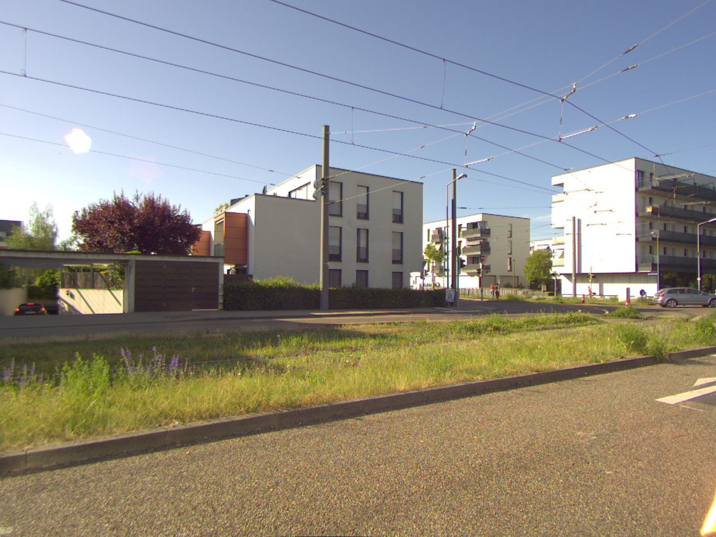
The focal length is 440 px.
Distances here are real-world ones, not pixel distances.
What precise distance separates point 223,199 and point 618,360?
1188 inches

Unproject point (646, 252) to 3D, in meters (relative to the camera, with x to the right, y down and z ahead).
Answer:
(35.51, -1.91, 56.55)

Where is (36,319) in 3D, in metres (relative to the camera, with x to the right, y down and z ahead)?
(-11.57, 1.75, 15.16)

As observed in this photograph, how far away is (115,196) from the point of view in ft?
98.3

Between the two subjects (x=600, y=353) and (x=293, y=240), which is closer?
(x=600, y=353)

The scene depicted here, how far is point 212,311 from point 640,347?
15.9 metres

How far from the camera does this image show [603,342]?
8823 mm

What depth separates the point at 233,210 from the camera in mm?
27067

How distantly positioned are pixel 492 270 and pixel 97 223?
64131 mm

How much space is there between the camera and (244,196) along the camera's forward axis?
91.6ft

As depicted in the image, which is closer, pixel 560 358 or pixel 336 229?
pixel 560 358

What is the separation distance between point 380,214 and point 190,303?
51.8 feet

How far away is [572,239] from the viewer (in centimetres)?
6096

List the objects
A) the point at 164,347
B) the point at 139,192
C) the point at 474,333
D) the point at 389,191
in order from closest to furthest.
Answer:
1. the point at 164,347
2. the point at 474,333
3. the point at 139,192
4. the point at 389,191

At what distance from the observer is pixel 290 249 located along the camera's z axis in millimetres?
27906

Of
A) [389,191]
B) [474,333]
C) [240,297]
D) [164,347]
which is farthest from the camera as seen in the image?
[389,191]

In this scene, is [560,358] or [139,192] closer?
[560,358]

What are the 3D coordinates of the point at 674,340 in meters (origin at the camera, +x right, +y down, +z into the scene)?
(6.90, 1.51, 10.05)

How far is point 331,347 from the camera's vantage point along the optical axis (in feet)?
31.7

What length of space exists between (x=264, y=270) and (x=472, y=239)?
5680 centimetres

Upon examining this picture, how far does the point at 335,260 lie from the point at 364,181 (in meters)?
5.95

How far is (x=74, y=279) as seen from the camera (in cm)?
2732

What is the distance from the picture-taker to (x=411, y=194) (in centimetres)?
3391
